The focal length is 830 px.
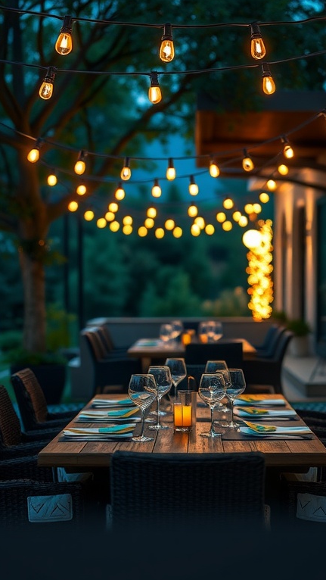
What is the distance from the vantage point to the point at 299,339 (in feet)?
44.0

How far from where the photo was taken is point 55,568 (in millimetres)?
2224

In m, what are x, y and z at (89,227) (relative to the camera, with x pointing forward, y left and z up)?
(29.44, 2.61, 2.22)

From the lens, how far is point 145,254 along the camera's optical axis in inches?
1132

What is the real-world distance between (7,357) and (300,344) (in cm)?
530

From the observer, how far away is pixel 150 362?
881 centimetres

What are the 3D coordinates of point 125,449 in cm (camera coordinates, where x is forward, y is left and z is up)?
(335, 15, -64)

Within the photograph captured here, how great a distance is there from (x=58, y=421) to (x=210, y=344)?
2064mm

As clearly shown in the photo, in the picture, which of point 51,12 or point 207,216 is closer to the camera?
point 51,12

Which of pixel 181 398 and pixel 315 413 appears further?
pixel 315 413

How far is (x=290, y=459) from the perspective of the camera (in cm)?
326

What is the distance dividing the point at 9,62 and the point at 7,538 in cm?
254

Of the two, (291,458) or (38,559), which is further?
(291,458)

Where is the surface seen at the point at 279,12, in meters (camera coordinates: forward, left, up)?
(8.21, -1.17, 2.78)

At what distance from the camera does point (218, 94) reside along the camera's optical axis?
28.2 feet

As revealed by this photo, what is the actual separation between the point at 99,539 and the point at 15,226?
8609 mm

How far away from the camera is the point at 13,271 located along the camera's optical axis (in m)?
27.8

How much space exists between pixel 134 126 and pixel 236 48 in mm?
2747

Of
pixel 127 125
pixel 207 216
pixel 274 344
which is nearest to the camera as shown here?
pixel 274 344

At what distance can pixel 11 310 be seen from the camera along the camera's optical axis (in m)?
27.6

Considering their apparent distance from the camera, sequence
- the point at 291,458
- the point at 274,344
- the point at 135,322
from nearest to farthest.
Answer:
the point at 291,458
the point at 274,344
the point at 135,322

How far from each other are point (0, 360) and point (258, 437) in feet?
45.6

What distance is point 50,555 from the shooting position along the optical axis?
2.24 metres
